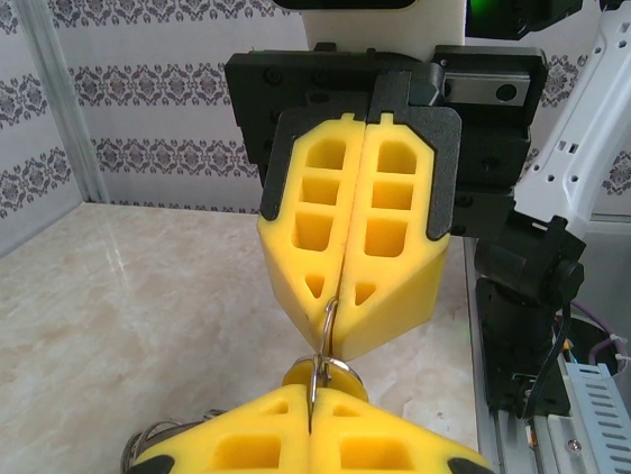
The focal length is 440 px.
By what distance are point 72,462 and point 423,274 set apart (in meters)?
0.405

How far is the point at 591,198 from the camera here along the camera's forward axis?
0.383 metres

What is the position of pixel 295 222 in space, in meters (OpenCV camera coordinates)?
(-0.005, -0.004, 0.119)

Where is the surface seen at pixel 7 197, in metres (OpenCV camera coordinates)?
(-0.527, -0.068, 0.740)

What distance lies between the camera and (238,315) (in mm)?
538

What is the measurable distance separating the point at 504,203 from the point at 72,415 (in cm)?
44.1

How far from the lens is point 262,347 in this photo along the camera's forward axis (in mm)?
489

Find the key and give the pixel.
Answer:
(320,372)

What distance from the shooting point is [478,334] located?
0.486 meters

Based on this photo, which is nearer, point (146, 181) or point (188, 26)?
point (188, 26)

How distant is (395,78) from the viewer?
133 millimetres

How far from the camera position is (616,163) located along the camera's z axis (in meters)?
0.654

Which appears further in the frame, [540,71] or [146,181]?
[146,181]

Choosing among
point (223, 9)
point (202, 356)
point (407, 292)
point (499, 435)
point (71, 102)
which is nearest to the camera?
point (407, 292)

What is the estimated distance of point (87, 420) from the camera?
412mm

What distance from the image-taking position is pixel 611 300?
0.526m

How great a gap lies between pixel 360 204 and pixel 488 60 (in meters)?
0.067

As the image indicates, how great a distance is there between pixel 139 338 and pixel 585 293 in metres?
0.539
